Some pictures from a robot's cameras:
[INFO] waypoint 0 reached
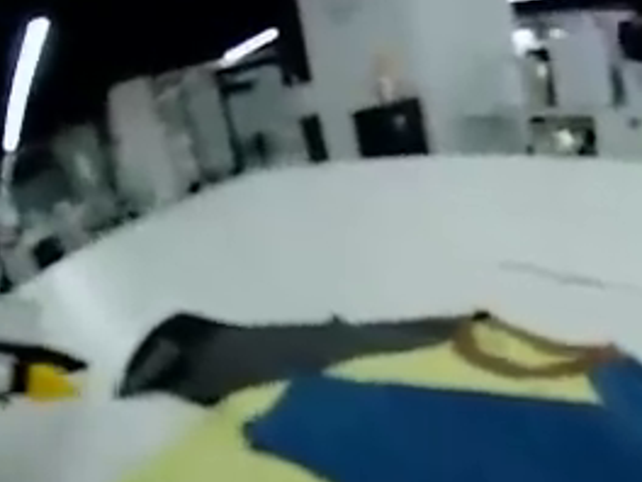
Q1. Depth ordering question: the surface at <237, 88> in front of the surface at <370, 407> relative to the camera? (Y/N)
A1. N

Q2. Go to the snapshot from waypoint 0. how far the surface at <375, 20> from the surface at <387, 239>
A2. 256 centimeters

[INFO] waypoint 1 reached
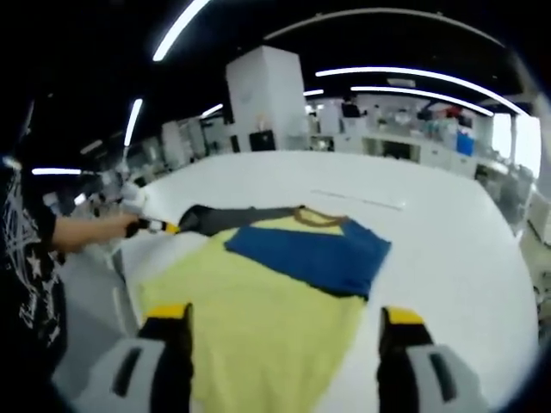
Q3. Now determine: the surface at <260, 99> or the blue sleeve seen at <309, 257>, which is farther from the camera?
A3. the surface at <260, 99>

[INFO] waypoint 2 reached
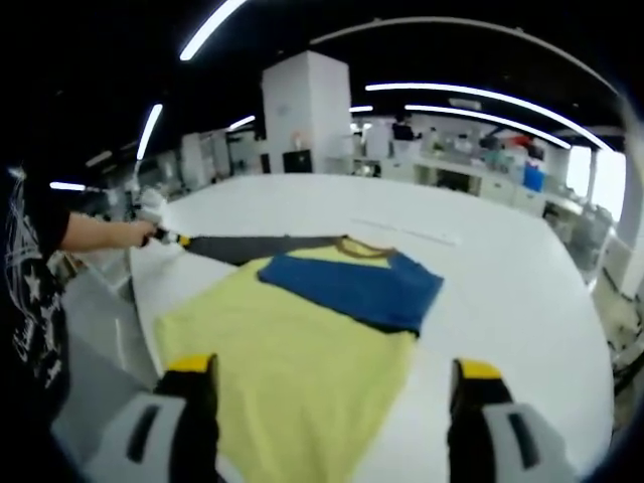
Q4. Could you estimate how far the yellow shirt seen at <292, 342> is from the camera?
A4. 25 centimeters

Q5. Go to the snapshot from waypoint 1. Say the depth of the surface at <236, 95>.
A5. 259 centimeters

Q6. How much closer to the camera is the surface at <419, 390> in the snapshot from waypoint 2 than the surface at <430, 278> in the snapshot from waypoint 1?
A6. 3 centimeters

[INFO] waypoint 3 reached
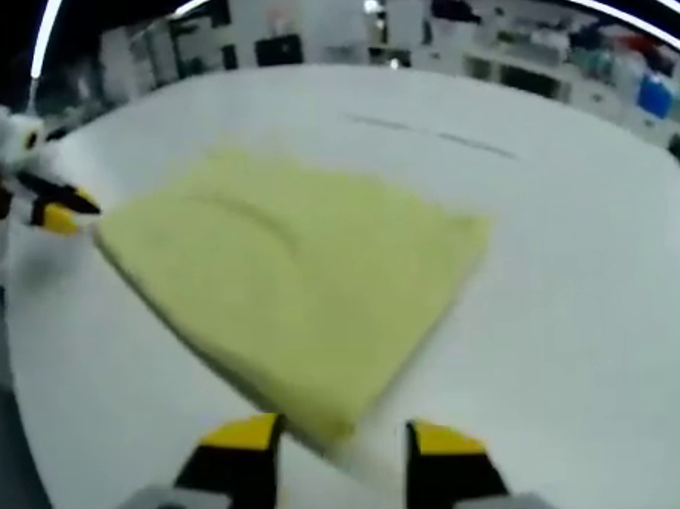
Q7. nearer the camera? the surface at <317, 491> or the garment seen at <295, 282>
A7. the surface at <317, 491>

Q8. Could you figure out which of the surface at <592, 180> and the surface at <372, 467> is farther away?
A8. the surface at <592, 180>

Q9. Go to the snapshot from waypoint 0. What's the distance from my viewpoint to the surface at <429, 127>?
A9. 285 centimeters

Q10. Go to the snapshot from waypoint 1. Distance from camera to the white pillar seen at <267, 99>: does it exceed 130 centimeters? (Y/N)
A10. Y

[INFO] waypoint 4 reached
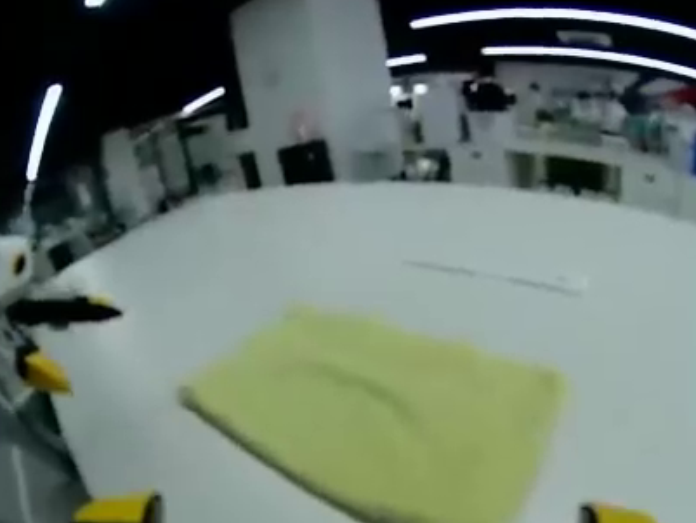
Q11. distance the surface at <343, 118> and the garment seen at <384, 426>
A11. 295 centimeters

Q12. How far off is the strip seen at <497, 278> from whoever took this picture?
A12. 52 centimeters

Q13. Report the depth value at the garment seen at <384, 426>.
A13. 29 centimeters

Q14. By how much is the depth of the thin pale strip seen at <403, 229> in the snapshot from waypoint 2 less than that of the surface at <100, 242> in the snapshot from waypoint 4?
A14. 379 centimeters

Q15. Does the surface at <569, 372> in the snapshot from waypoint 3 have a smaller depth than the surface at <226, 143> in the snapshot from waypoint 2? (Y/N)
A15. Y

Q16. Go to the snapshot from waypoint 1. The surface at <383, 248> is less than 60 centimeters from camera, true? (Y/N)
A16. Y

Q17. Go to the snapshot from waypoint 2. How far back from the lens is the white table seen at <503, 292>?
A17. 29 centimeters

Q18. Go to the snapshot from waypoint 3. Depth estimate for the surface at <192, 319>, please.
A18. 20 centimeters

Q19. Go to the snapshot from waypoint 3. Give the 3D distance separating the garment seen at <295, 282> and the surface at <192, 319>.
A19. 8 centimeters

